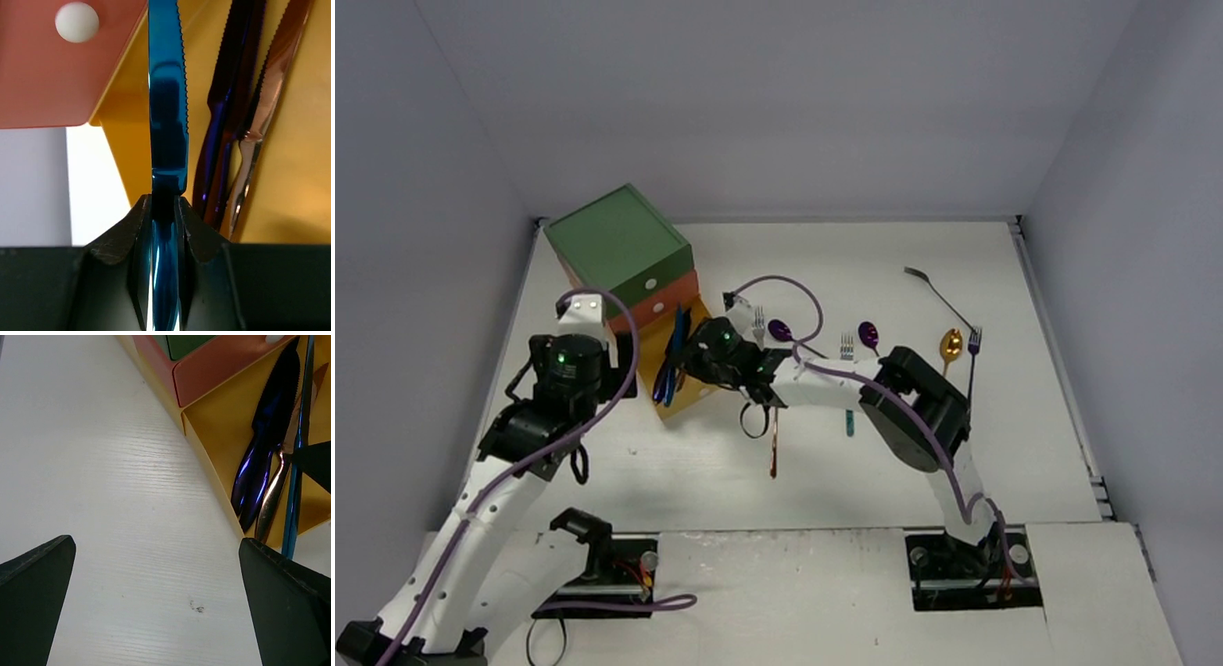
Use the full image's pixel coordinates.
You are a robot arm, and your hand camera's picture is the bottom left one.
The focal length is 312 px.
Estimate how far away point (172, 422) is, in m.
0.36
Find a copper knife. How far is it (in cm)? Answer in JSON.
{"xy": [274, 487], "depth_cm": 33.1}
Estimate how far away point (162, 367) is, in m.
0.23
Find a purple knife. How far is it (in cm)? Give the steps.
Location: (266, 431)
Endpoints: (252, 428), (283, 438)
Span in pixels = sqrt((283 - 252)^2 + (438 - 428)^2) = 33 px
Actual span ≈ 3.5 cm
Depth = focal length * actual span / span in pixels = 312 * 3.5 / 33 = 33.1 cm
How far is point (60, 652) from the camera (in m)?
0.34
